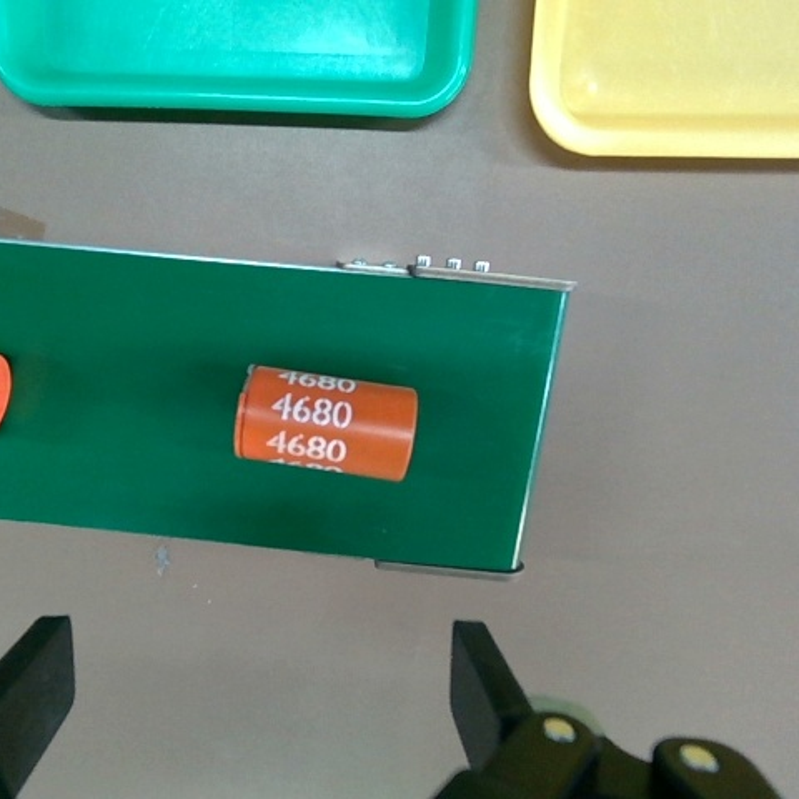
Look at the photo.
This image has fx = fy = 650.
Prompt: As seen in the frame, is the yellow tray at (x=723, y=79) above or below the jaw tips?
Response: Above

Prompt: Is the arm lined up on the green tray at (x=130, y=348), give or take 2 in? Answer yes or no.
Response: No

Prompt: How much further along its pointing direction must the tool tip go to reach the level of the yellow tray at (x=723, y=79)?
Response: 202 mm

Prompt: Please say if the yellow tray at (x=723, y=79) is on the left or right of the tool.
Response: Right

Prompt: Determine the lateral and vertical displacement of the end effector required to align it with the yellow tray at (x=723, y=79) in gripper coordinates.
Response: Right: 234 mm, up: 211 mm

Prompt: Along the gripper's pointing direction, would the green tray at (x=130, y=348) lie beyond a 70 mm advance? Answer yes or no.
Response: Yes

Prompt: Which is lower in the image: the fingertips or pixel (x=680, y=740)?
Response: Pixel (x=680, y=740)

